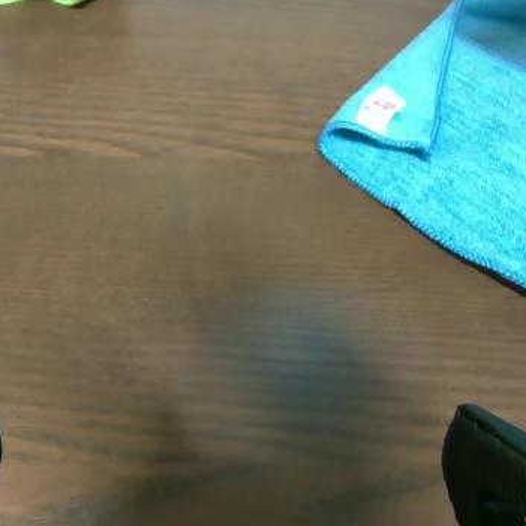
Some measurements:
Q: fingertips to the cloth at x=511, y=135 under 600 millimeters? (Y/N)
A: Y.
